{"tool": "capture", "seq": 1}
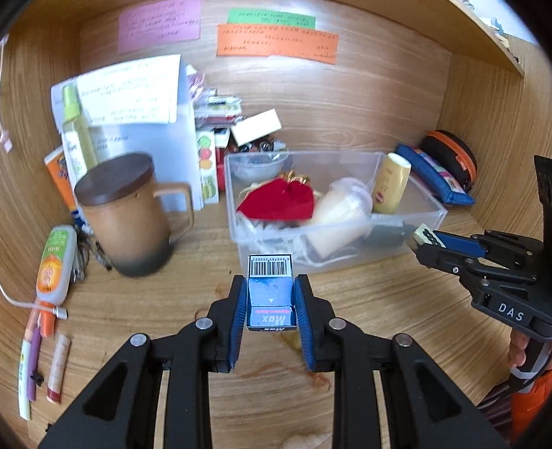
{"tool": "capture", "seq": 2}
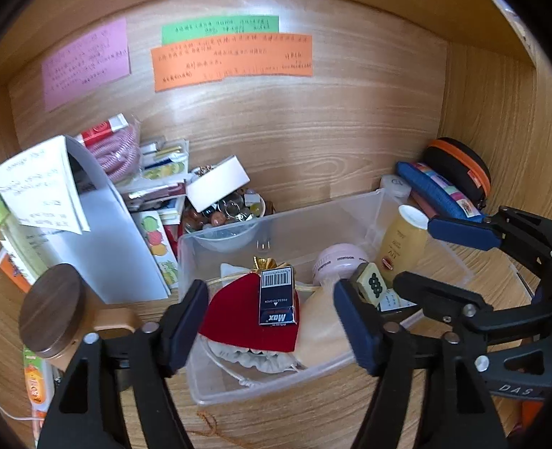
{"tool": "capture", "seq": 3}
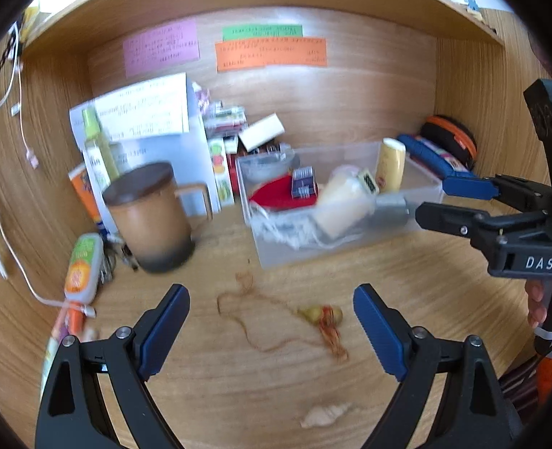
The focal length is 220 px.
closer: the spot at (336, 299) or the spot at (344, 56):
spot at (336, 299)
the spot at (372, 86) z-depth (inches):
15.0
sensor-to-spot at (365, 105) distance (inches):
16.1
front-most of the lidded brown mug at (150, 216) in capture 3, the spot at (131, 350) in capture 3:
spot at (131, 350) in capture 3
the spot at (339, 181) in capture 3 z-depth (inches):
9.2
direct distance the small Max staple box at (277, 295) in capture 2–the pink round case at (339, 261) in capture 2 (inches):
2.7
